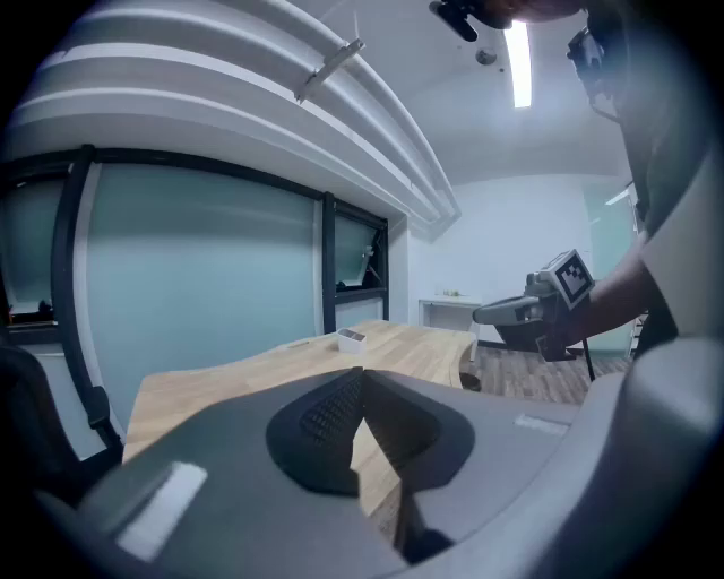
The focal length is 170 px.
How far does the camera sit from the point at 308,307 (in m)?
1.38

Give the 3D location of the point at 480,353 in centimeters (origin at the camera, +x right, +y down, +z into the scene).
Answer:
(177.2, 101.5, 216.8)

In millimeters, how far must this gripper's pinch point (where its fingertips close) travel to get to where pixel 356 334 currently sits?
748

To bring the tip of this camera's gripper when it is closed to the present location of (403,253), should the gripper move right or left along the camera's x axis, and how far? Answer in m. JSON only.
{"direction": "right", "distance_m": 0.501}

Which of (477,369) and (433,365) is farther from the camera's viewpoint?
(477,369)

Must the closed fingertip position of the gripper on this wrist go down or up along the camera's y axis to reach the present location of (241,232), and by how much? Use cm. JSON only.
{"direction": "up", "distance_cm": 40.1}

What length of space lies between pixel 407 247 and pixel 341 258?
2.713 ft

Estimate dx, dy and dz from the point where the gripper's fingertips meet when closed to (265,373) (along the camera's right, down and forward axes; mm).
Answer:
(-366, 271, 428)

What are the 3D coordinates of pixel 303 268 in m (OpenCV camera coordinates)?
(-0.475, -0.143, 1.334)

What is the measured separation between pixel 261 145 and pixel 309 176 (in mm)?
435

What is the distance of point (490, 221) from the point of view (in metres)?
2.23

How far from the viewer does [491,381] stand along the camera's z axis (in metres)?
1.47

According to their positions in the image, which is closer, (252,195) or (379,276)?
(252,195)

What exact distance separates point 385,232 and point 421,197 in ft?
2.22

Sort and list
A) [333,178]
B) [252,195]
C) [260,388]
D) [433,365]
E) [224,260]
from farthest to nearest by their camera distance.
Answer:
[333,178] > [252,195] > [224,260] > [433,365] > [260,388]

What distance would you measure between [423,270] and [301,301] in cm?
189.5

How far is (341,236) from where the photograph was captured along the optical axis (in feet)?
5.79

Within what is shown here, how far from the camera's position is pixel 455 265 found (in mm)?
2634

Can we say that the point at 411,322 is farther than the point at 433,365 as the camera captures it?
Yes

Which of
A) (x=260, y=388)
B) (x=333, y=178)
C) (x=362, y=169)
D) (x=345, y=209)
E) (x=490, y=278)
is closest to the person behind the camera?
(x=260, y=388)

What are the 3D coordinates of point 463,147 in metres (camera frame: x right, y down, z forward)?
(1.793, -2.471, 2.262)

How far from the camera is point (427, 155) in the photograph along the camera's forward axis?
3.833 ft

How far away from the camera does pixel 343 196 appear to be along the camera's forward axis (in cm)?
146.9

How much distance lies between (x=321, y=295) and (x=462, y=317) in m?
2.14

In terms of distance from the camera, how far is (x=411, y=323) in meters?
2.18

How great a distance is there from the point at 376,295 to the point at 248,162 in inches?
70.25

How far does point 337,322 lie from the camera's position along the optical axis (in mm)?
1608
